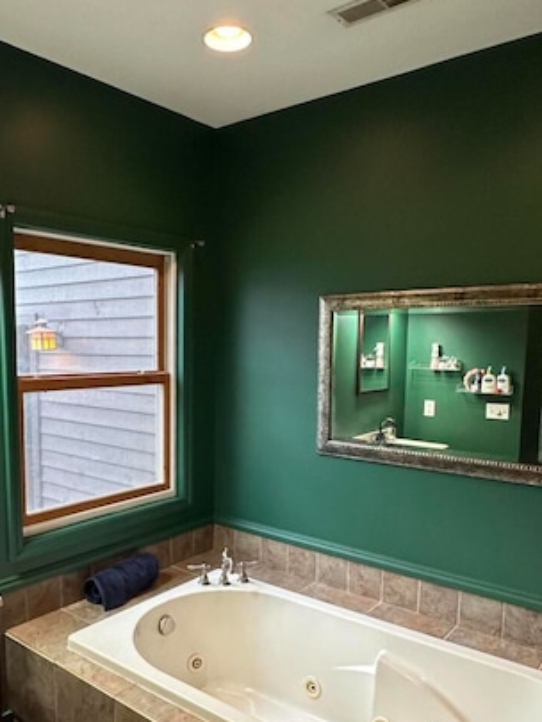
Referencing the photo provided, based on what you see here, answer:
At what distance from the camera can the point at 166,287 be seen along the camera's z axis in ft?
10.0

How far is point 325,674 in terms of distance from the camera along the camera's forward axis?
2445 mm

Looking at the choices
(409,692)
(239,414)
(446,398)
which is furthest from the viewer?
(239,414)

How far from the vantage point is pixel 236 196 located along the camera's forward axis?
3161mm

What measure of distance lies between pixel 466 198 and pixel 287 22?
3.10 feet

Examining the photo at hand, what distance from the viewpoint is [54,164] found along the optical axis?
242 cm

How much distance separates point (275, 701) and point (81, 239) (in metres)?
2.20

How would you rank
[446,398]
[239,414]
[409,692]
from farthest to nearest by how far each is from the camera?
[239,414]
[446,398]
[409,692]

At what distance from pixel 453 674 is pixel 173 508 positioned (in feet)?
4.86

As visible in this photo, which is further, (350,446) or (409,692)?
(350,446)

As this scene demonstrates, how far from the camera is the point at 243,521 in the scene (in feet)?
10.2

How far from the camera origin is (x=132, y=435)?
2.98m

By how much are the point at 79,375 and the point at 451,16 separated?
1959 millimetres

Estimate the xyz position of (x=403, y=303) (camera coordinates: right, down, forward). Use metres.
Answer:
(0.54, -0.22, 2.63)

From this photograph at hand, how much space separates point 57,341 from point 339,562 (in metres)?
1.66

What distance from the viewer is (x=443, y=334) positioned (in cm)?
262

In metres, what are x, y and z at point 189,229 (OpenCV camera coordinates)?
(-0.44, -0.65, 3.07)

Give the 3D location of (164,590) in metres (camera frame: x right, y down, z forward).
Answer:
(-0.50, 1.07, 2.60)

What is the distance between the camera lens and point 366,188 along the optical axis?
2754mm

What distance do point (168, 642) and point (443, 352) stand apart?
1708 millimetres

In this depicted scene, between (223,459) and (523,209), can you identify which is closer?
(523,209)

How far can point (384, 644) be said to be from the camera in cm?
232
